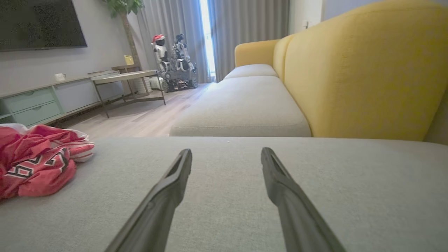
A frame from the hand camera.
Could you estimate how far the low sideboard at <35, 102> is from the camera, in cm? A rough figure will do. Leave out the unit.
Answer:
162
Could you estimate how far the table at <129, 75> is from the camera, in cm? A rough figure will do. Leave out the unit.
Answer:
205
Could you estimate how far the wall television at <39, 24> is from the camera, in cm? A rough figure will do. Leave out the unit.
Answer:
180
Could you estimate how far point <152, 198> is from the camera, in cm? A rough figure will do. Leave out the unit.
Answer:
7
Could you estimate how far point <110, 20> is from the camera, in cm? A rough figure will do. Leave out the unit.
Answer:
280
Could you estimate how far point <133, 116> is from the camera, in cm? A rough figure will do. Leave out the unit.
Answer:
204
